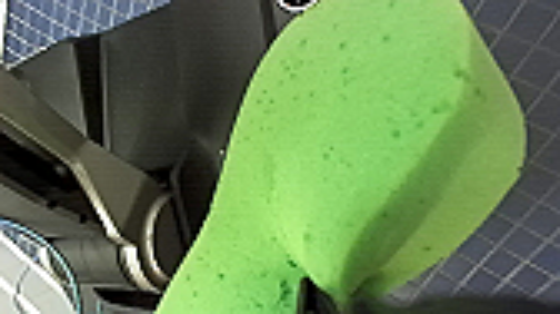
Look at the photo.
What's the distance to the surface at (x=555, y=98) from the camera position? Estimated at 457 mm.
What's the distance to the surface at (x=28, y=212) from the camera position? Estimated at 271 mm.
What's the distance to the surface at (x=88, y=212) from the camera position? Estimated at 285 mm.
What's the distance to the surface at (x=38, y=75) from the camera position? Estimated at 480 mm.
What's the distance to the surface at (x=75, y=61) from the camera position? Estimated at 446 mm.
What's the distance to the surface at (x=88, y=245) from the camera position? Estimated at 326 mm.
